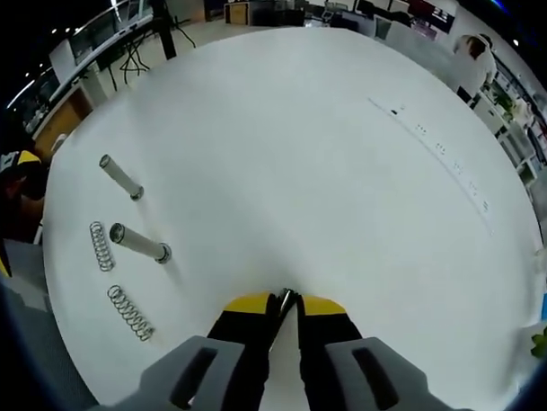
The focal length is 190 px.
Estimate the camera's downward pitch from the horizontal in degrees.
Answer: 65
